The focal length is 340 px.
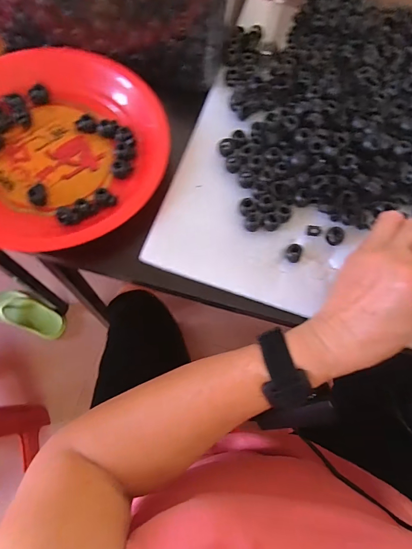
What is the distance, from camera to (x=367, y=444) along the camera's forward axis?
0.626 m

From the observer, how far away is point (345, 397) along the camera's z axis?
680mm

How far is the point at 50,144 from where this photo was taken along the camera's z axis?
37.1 centimetres

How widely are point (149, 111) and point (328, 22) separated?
23.1cm

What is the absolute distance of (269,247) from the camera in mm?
334

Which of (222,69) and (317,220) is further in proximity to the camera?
(222,69)

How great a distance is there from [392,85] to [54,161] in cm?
36.0

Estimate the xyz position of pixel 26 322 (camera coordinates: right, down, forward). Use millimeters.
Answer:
(-534, 147, 1008)

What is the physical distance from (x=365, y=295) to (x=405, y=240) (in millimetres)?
52

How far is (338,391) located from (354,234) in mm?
477

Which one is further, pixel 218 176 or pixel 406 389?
pixel 406 389

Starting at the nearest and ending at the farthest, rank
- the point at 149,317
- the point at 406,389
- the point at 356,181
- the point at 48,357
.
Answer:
the point at 356,181 < the point at 406,389 < the point at 149,317 < the point at 48,357

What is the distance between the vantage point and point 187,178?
35.3cm

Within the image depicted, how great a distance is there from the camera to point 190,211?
343 mm

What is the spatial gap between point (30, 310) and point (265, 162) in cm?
89.9

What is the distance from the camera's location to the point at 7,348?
3.122 feet

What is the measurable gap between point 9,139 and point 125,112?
4.78 inches

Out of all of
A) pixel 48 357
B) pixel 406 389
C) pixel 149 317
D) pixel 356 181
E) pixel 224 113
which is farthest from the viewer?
pixel 48 357

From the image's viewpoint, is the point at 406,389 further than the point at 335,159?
Yes

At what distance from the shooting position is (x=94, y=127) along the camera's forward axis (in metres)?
0.370

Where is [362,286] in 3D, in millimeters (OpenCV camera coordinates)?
(120, 11, 263)

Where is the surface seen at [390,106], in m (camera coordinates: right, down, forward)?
(0.193, -0.173, 0.381)

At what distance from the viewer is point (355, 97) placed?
378 mm
